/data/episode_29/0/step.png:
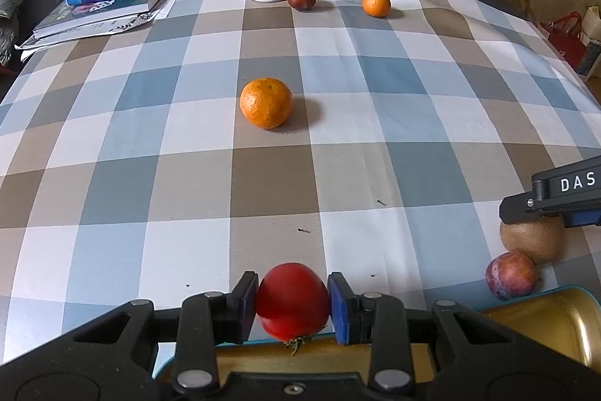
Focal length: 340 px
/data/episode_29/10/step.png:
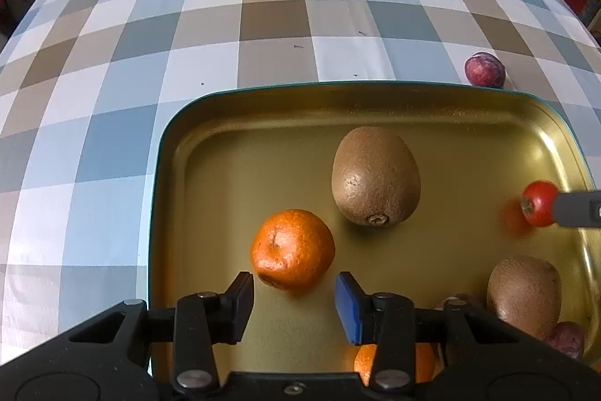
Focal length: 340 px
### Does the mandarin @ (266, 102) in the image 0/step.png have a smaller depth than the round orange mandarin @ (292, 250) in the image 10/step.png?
No

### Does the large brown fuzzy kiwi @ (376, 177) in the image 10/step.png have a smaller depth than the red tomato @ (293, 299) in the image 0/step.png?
No

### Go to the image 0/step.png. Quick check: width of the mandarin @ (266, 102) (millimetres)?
43

